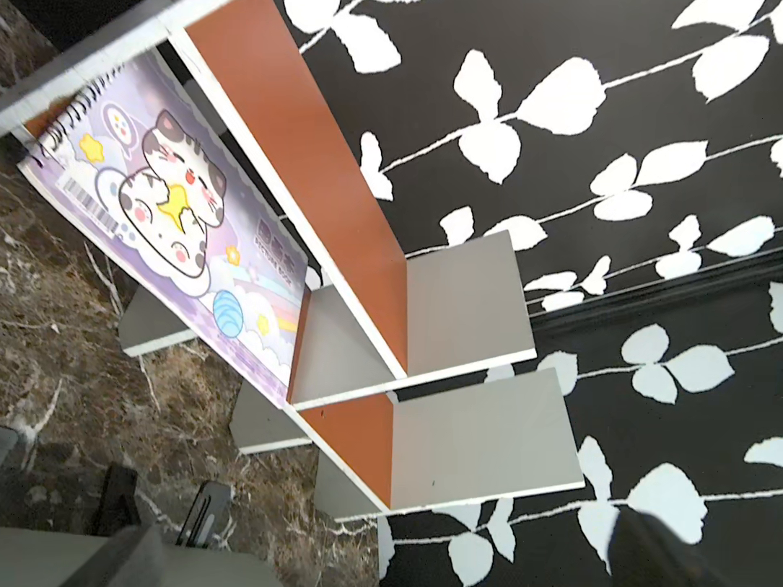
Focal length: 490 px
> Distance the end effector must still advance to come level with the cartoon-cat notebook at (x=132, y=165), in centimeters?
29.7 centimeters
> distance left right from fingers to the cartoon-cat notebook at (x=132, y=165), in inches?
left 7.1 inches
